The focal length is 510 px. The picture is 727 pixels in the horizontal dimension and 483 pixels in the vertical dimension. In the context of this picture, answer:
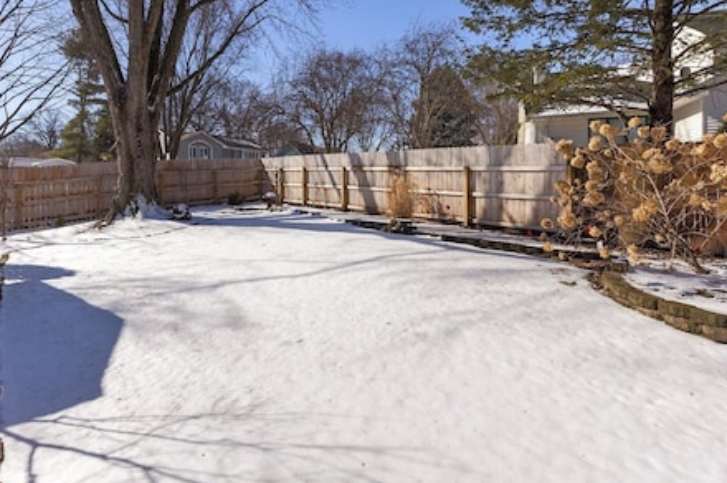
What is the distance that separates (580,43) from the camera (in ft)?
26.5

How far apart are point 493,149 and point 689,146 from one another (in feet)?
14.5

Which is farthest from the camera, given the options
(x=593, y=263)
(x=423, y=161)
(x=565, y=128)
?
(x=565, y=128)

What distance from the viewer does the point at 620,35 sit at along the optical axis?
7876 mm

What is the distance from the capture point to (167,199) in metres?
16.9

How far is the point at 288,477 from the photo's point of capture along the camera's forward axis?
244 cm

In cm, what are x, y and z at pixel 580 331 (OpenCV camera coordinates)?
(175, 72, 416)

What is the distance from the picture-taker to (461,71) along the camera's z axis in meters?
9.22

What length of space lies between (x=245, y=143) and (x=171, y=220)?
23.7 m

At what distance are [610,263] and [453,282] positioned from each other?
1.88 metres

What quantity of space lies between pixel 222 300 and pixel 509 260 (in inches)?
149

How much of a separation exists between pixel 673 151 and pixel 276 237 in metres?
6.17

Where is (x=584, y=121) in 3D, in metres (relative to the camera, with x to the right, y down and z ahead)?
(7.99, -4.37, 18.43)

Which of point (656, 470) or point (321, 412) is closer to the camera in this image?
point (656, 470)

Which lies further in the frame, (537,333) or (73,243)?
(73,243)

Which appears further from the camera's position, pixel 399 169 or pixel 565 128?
pixel 565 128

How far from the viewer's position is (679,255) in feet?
20.8

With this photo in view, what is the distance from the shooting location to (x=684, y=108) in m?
17.0

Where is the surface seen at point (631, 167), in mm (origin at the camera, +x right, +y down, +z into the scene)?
(3215, -889, 6122)

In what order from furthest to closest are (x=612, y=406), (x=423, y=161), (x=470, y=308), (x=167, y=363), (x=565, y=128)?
(x=565, y=128) > (x=423, y=161) > (x=470, y=308) > (x=167, y=363) > (x=612, y=406)

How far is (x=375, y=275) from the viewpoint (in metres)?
6.01

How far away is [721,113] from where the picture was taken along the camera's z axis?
15.3 metres

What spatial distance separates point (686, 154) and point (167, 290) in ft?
20.0
